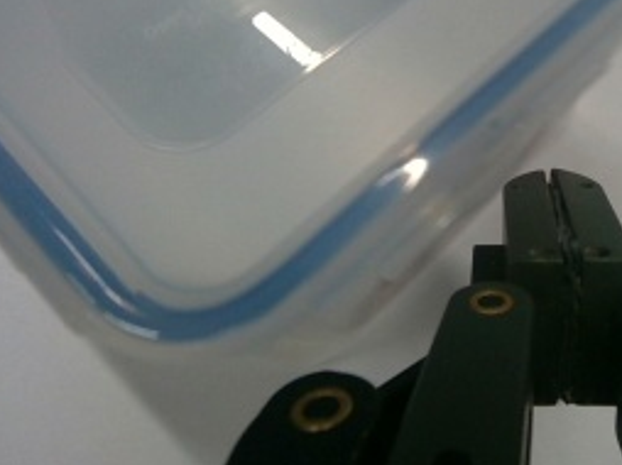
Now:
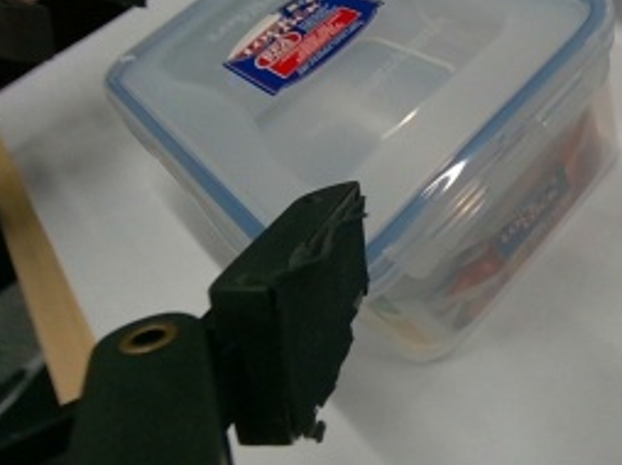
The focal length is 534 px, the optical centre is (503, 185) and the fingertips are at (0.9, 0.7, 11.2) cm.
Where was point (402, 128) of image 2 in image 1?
[329, 64]
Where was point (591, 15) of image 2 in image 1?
out of view
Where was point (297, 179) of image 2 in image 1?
[126, 120]
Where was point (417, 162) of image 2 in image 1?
[353, 135]
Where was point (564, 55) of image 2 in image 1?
[591, 5]
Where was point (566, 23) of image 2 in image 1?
out of view
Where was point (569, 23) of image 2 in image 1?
out of view
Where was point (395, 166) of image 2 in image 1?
[315, 134]
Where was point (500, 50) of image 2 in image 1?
out of view
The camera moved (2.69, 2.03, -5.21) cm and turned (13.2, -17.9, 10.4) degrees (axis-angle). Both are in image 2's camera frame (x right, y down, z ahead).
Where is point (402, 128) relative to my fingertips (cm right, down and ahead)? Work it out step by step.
Same point in image 1: (329, 64)
Lens distortion: small
Corrected for the turn = (329, 64) rotated by (-13.2, 17.9, -10.4) degrees = (496, 209)
Parallax in x = 496 − 402 = 94 px
Pixels from centre = 496 − 503 = -7 px
Depth = (focal length × move right − pixels from centre × move ahead) / parallax = (534 × 2.69 − (-7) × (-5.21)) / 94 = (1436.46 − 36.47) / 94 = 1399.99 / 94 = 14.9 cm
Right of the camera = (x − centre x) × depth / focal length = (402 − 503) × 14.9 / 534 = -2.8 cm
Down from the camera = (y − centre y) × depth / focal length = (128 − 185) × 14.9 / 534 = -1.6 cm
From the fingertips = (right, down, depth) − fingertips = (-2.8, -1.6, 14.9) − (0.9, 0.7, 11.2) = (-3.7, -2.3, 3.7) cm
Between the fingers? no
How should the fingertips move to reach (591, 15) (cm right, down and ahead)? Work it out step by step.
Same point in image 1: out of view, so can't triangulate
Depth ≈ 15.7 cm
Right of the camera = (x − centre x) × depth / focal length = (591 − 503) × 15.7 / 534 = 2.6 cm
Down from the camera = (y − centre y) × depth / focal length = (15 − 185) × 15.7 / 534 = -5.0 cm
From the fingertips = (right, down, depth) − fingertips = (2.6, -5.0, 15.7) − (0.9, 0.7, 11.2) = (1.7, -5.7, 4.5) cm
Between the fingers? no
